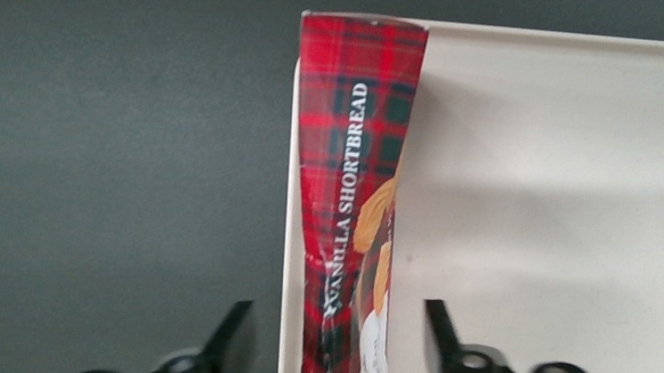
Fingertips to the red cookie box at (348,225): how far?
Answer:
around 1.8 inches
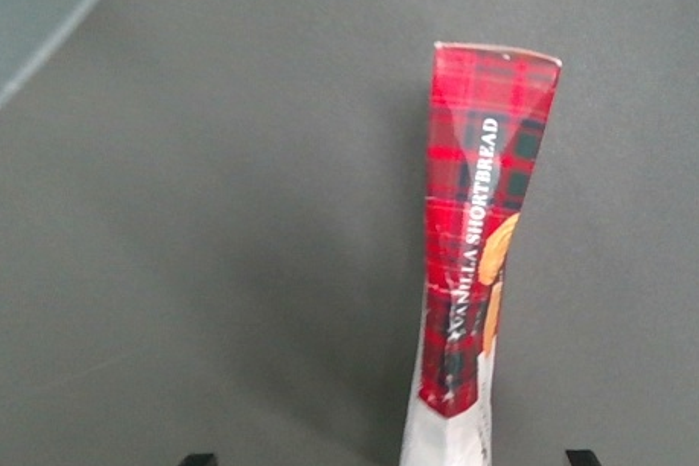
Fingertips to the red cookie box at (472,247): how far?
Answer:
around 2.8 inches
